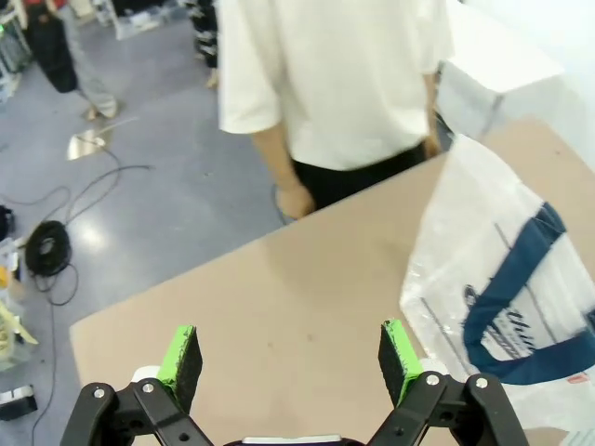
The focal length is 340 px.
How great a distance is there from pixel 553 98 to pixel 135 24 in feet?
14.131

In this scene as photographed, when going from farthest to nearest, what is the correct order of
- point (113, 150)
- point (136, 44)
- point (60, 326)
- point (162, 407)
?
point (136, 44)
point (113, 150)
point (60, 326)
point (162, 407)

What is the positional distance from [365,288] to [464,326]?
0.172 meters

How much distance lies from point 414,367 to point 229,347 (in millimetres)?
408

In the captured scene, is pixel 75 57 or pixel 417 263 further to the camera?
pixel 75 57

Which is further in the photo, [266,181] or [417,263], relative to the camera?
[266,181]

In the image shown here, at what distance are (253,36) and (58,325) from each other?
5.858ft

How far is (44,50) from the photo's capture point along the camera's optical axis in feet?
5.425

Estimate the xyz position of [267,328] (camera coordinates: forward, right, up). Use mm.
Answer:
(484, -34, -146)

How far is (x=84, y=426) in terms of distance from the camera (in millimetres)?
71

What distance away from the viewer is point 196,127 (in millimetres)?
2172

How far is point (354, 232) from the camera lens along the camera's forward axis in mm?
567

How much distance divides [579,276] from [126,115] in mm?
2811

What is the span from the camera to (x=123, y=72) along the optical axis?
278.5 centimetres

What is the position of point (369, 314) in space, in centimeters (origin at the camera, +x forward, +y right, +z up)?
(48.7, 11.9, -12.7)

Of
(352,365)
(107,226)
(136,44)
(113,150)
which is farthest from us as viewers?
(136,44)

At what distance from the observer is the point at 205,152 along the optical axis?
79.64 inches

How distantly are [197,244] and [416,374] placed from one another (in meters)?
1.648

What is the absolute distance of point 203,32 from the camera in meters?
2.028

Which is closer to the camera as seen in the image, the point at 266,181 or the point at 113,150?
the point at 266,181

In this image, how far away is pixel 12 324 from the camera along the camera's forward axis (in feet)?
4.298

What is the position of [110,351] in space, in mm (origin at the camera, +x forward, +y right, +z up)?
(466, -290, -196)

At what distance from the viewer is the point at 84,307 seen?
60.09 inches
